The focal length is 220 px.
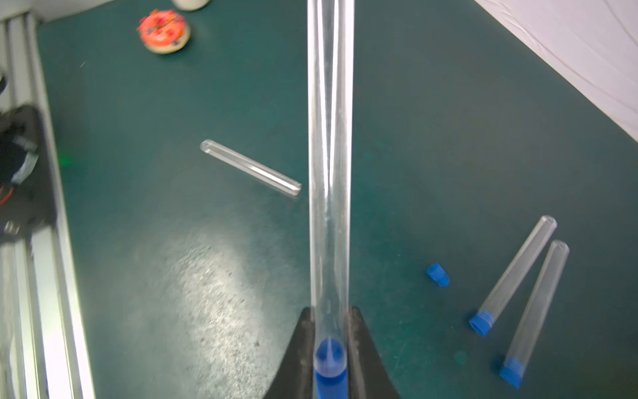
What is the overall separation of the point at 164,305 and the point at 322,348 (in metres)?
0.25

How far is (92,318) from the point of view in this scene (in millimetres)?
249

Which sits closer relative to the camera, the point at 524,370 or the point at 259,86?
the point at 524,370

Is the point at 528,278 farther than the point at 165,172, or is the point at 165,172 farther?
the point at 165,172

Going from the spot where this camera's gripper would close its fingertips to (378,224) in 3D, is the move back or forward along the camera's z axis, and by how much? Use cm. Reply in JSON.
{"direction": "forward", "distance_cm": 18.6}

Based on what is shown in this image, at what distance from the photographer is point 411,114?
1.104ft

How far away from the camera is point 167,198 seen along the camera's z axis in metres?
0.29

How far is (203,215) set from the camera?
0.943 feet

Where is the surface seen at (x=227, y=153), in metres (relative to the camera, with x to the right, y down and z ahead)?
(-0.141, -0.055, 0.318)

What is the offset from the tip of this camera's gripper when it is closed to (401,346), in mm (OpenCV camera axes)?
(78, 99, 141)

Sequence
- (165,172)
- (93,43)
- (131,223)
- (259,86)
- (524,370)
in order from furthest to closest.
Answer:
(93,43)
(259,86)
(165,172)
(131,223)
(524,370)

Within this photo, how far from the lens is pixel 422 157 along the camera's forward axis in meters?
0.31

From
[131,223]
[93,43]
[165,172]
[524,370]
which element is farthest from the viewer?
[93,43]

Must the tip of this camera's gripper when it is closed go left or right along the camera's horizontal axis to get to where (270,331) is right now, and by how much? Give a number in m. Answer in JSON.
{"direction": "left", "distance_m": 0.061}

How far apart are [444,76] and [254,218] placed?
1.168ft

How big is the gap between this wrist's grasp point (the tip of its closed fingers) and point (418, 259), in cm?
20.3

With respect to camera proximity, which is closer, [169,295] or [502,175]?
[169,295]

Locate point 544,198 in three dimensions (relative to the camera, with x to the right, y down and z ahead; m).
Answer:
(0.282, 0.005, 0.290)

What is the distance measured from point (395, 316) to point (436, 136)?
232 mm

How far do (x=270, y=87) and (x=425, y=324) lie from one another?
0.37 m

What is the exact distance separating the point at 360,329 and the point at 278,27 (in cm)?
47.3

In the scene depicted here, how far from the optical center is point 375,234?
0.28 metres

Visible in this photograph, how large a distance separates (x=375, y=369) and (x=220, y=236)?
0.26m

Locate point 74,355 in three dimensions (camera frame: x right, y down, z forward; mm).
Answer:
(-268, 159, 238)

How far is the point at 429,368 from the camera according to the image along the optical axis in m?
0.23

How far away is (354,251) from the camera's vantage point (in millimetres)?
270

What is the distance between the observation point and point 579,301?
0.25 m
